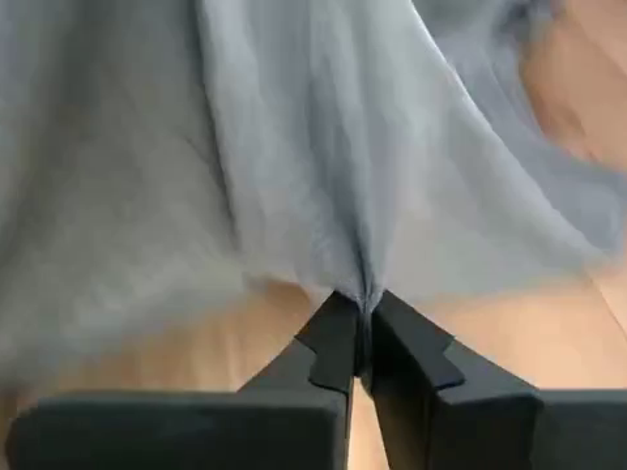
Along the camera's viewing axis, the T-shirt at (362,299) is 9.7 cm out.
The Euclidean distance from the T-shirt at (362,299) to the point at (259,354) measures 14.0 cm.
The point at (106,287) appears at a camera distance of 20.6 cm.
The distance of the point at (106,287) from the point at (600,119) is about 30.4 cm.
Of the point at (542,244) and the point at (598,129), the more remote from the camera is the point at (598,129).
Between the point at (197,295) and the point at (600,119), the one lying at greater depth is the point at (600,119).
